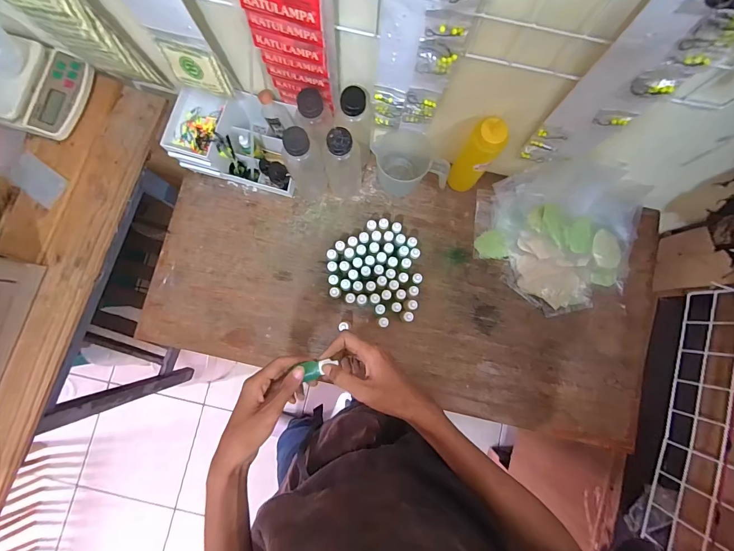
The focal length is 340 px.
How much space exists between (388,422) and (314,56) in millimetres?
530

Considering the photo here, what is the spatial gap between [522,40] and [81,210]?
74.0cm

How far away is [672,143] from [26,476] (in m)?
2.065

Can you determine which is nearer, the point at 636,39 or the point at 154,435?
the point at 636,39

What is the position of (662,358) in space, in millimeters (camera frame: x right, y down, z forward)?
(607, 170, 690)

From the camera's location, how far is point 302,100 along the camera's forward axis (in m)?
0.530

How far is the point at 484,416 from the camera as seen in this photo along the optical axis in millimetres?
645

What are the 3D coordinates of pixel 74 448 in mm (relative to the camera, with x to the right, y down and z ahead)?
(-1145, 679, 1315)

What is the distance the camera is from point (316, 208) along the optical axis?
2.270 ft

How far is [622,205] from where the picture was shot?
656 mm

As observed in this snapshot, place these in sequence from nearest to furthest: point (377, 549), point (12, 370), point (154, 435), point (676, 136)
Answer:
point (377, 549)
point (676, 136)
point (12, 370)
point (154, 435)

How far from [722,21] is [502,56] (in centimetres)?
19.9

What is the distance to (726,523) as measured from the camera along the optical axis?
0.501m

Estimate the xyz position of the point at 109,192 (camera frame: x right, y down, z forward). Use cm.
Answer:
(-46.1, -14.8, 60.2)

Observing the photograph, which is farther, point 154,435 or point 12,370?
point 154,435

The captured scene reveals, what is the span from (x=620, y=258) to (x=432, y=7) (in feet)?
1.927

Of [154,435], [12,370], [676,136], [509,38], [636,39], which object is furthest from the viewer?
[154,435]

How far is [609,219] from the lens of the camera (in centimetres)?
66.8

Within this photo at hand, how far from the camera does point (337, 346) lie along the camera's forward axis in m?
0.428

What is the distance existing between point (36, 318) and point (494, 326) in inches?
32.44

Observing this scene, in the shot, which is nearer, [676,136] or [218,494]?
[218,494]

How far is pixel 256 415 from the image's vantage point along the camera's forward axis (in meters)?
0.382

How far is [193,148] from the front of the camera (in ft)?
2.005
